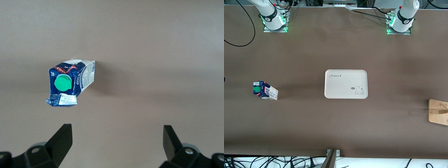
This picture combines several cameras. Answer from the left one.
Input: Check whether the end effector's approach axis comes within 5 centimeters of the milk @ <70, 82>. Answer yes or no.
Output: No
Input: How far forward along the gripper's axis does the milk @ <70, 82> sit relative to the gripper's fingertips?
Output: Approx. 14 centimeters
